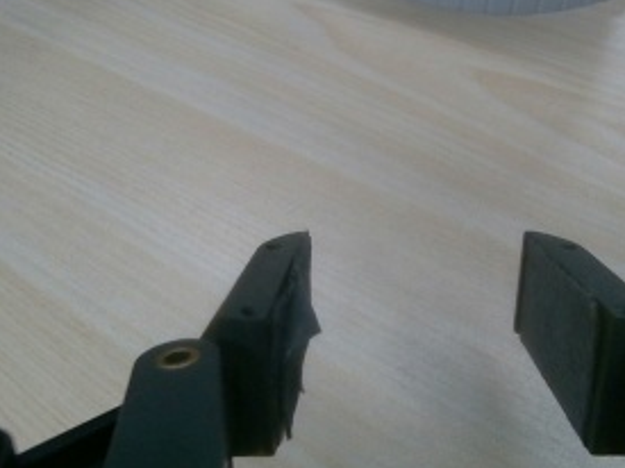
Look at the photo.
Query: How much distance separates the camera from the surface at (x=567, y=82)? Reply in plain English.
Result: The camera is 6.7 inches from the surface at (x=567, y=82).
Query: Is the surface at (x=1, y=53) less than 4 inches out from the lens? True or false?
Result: False
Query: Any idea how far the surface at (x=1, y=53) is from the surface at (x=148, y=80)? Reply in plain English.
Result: Somewhere around 2.8 inches.
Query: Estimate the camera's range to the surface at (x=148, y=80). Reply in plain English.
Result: 7.9 inches.
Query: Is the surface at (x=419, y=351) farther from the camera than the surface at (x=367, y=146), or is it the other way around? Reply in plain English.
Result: The surface at (x=367, y=146), it's more distant.
